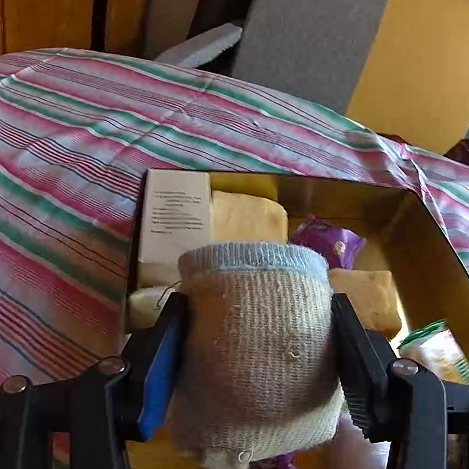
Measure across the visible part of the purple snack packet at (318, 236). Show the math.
Real span ≈ 5.8 cm
Opposite edges: (299, 224), (355, 258)
Span in pixels = sqrt((355 - 299)^2 + (258 - 224)^2) = 66 px
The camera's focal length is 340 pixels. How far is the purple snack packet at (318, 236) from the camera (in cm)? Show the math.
Distance from the camera = focal length * real span / span in pixels = 340 * 5.8 / 66 = 29.9 cm
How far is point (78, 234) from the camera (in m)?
0.268
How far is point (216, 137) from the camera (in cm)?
42.0
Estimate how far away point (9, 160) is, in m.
0.307
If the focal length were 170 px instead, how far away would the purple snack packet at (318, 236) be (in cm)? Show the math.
Distance from the camera = focal length * real span / span in pixels = 170 * 5.8 / 66 = 14.9 cm
